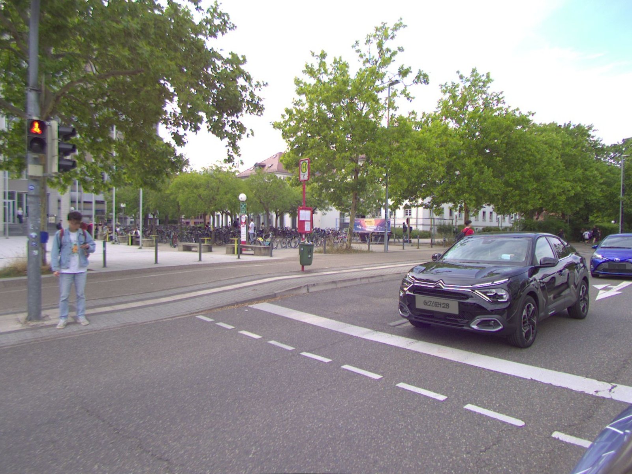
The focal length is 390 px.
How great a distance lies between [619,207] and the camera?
40.3m

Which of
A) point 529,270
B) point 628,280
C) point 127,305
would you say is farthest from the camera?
point 628,280

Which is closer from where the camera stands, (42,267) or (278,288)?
(42,267)

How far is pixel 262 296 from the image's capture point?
842 centimetres

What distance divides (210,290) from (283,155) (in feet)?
35.5

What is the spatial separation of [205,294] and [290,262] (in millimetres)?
5622

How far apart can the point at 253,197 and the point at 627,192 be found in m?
36.4

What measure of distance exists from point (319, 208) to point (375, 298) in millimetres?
33555

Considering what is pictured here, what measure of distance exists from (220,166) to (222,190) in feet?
6.26

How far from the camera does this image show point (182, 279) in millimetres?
9979

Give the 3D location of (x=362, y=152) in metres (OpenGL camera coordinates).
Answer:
(2.21, 3.86, -18.59)

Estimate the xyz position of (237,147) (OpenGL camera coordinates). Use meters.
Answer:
(-2.46, 2.71, -12.20)

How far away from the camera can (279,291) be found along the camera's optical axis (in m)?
8.77

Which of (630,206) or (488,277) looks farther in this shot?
(630,206)

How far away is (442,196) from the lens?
25419 millimetres

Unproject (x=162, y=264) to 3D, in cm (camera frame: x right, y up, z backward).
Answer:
(-508, -89, -1286)

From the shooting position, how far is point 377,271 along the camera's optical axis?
1194cm

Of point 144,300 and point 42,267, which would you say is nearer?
point 42,267

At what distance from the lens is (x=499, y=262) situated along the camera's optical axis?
5734 millimetres

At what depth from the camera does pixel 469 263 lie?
580 cm

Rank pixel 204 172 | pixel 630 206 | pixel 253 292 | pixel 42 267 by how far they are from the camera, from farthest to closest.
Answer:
pixel 630 206 > pixel 204 172 > pixel 253 292 > pixel 42 267

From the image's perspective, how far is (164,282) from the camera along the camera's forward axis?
9.65 meters

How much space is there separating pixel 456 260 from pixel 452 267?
496mm
